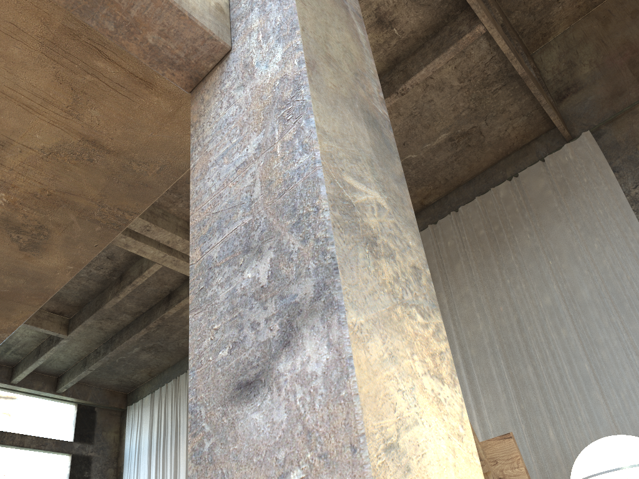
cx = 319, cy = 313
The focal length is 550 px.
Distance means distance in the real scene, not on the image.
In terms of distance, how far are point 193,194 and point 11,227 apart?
2.54 metres

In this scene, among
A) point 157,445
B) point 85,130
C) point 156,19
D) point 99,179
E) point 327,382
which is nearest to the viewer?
point 327,382

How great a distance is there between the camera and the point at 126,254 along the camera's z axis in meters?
13.2

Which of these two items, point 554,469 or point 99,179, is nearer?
point 99,179

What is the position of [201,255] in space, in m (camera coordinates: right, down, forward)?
(-0.46, -0.23, 2.15)

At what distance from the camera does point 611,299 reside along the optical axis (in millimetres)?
9277

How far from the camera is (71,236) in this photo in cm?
431

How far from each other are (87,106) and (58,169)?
1.99 ft

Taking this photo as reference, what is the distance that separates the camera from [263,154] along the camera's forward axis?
81.6 inches

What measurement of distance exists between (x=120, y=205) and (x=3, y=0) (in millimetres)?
1536

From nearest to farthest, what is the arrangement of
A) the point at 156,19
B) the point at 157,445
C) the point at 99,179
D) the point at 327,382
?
1. the point at 327,382
2. the point at 156,19
3. the point at 99,179
4. the point at 157,445

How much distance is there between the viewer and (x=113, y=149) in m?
3.64

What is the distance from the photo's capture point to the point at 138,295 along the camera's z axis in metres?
14.8

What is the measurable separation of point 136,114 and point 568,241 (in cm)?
882

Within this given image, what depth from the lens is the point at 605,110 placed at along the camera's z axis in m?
10.6

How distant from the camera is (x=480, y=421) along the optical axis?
1018 centimetres

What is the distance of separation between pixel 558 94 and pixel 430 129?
116 inches

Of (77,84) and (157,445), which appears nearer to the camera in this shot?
(77,84)

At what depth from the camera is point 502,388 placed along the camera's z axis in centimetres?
1009

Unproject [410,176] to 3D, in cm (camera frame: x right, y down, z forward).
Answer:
(201, -300, 1204)

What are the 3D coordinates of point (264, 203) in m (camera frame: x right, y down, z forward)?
(-0.20, -0.39, 1.96)

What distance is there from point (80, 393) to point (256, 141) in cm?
1868

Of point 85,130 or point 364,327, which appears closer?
point 364,327
